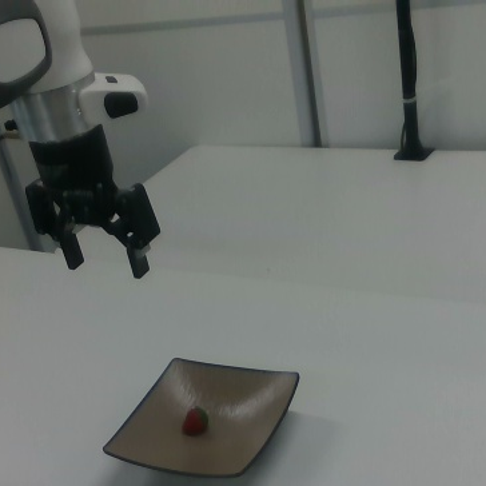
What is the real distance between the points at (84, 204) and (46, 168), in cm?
5.4
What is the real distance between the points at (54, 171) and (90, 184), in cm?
3.7
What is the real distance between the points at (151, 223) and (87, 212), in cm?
6.7
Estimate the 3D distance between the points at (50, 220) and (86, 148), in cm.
14.2
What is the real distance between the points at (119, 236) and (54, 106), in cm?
15.2
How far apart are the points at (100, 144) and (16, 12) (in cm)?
16.3
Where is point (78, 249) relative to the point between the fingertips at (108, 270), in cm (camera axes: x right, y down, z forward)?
-3.8, -2.5, 1.6
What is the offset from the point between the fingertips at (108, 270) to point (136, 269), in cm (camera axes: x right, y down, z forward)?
3.6, 0.1, -3.7
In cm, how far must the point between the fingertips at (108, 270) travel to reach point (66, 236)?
6.0
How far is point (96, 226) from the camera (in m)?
0.855
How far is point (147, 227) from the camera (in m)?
0.847
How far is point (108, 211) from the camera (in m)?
0.836
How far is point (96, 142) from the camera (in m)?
0.801
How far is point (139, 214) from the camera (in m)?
0.822
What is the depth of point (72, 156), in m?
0.790
